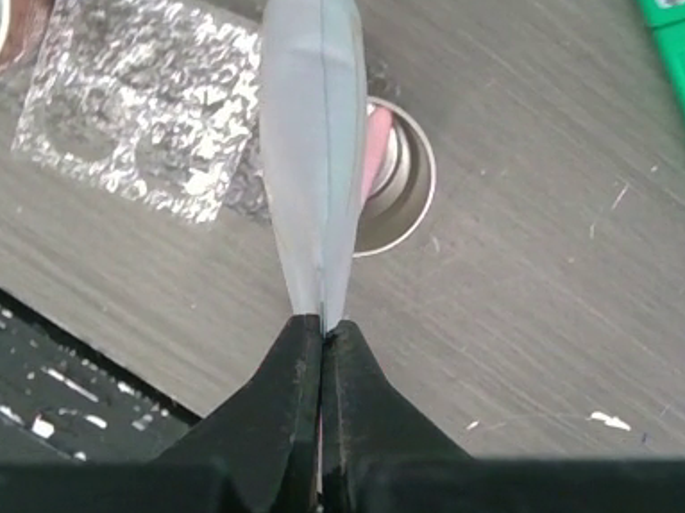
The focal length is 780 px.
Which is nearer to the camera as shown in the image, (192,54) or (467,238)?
(192,54)

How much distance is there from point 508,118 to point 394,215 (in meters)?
0.109

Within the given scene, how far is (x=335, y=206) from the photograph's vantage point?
0.141m

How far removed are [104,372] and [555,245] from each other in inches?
11.34

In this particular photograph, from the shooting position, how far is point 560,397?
50.2cm

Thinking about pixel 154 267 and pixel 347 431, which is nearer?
pixel 347 431

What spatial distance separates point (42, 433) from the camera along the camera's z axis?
19.19 inches

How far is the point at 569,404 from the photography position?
1.654ft

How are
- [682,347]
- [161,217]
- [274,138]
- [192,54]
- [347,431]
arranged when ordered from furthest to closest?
[682,347]
[161,217]
[192,54]
[274,138]
[347,431]

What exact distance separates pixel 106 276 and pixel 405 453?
408mm

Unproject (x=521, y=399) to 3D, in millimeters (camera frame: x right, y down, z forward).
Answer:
(115, 92, 501)

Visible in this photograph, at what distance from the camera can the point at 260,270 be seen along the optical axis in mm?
466

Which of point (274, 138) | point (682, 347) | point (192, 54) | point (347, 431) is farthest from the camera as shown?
point (682, 347)

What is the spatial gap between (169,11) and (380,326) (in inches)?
9.06

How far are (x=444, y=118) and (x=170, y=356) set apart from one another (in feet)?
0.721

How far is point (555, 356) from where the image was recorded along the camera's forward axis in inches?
19.43

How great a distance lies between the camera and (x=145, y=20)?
340mm

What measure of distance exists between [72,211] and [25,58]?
0.090 m

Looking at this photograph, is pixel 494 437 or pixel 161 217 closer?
pixel 161 217

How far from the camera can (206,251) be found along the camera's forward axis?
0.461 meters

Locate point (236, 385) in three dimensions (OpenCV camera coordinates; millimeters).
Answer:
(-66, 80, 487)

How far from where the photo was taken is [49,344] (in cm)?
47.2

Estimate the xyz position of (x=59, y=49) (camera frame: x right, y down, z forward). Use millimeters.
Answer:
(-127, -93, 342)
